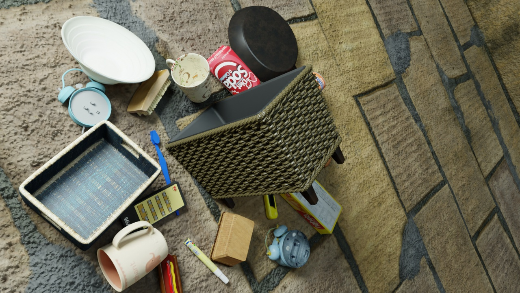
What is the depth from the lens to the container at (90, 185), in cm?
65.9
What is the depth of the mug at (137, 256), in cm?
67.1
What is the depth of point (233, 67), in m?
0.88
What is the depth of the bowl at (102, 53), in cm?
73.0
